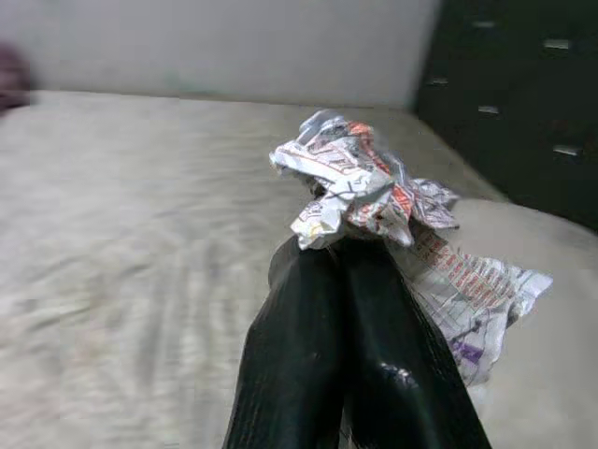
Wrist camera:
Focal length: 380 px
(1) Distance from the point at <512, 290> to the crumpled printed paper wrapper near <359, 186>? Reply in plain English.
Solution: I get 48 millimeters.
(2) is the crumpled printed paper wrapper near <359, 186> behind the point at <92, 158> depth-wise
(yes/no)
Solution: no
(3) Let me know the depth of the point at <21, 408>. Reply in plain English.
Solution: It's 409 millimeters away.
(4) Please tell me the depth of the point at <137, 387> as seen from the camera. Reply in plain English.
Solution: 439 millimeters from the camera.
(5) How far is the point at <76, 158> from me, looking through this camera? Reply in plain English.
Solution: That's 847 millimeters.
